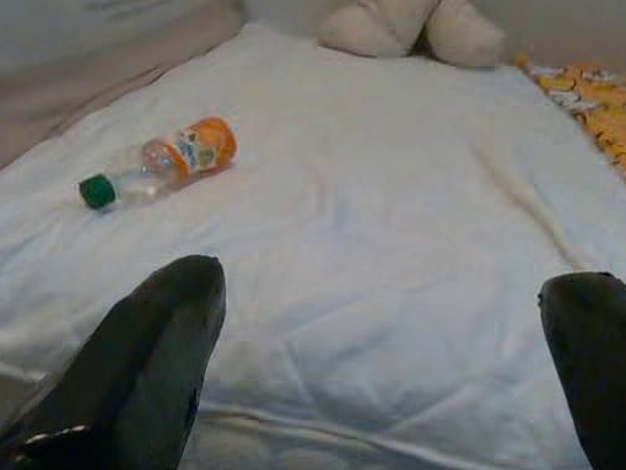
the bottle near (158, 166) depth (from camera) (cm): 51.7
the bottle near (158, 166) width (cm): 5.6
the bottle near (158, 166) → the pillow near (101, 9) length (cm): 43.6
camera-to-pillow near (101, 9) distance (cm): 77.8
